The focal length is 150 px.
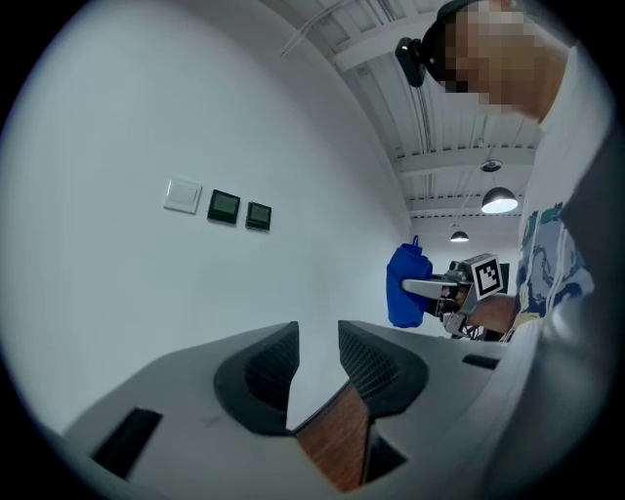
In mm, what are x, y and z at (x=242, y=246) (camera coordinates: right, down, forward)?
(-229, -8, 447)

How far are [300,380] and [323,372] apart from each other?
0.674 feet

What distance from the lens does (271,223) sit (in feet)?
1.748

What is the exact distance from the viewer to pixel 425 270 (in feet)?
0.778

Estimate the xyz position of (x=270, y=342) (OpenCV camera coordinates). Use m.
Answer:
(-0.026, 0.056, 0.078)

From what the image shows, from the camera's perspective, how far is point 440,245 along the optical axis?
359.9cm

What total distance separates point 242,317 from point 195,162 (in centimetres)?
50.1

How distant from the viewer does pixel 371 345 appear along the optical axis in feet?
0.236

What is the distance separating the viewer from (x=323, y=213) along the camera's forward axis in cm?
76.6

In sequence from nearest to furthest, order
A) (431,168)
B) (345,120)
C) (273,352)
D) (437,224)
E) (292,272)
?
(273,352)
(292,272)
(345,120)
(431,168)
(437,224)

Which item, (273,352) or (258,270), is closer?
(273,352)

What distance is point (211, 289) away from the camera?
1.206ft

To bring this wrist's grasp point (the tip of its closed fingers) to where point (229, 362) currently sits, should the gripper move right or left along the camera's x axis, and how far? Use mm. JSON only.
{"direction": "left", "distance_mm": 46}

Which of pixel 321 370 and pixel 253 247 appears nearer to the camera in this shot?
pixel 253 247

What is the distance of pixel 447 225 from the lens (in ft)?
11.384

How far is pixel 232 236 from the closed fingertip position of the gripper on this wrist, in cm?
41.8

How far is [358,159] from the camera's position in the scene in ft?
3.893

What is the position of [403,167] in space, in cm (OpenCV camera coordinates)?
(162.9, -148.3, 223.4)

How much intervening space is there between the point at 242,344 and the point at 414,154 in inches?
127.56

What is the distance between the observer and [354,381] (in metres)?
0.086

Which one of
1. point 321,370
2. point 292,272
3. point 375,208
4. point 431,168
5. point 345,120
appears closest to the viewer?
point 292,272

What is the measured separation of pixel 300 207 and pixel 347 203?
45.2 centimetres

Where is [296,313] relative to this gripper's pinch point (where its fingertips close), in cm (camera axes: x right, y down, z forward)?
(-8.4, 22.7, 49.3)

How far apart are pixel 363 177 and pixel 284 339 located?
1.437 metres

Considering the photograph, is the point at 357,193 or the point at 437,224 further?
the point at 437,224

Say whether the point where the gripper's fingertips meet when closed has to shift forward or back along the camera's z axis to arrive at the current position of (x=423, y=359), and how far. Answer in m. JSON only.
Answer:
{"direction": "back", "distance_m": 0.063}

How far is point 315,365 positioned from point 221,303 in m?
0.627
